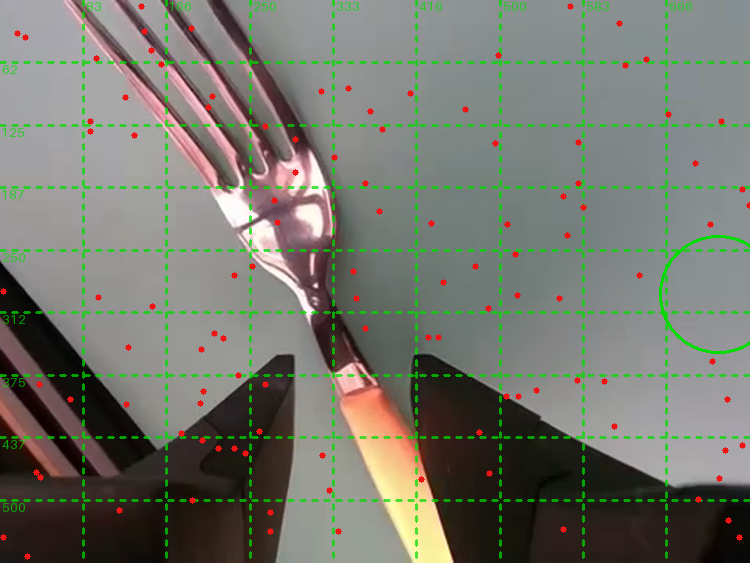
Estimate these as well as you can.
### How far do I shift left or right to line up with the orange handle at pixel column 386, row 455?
Right 0.4 inches.

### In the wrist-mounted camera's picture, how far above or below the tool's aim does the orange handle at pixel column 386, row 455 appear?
Down 0.9 inches.

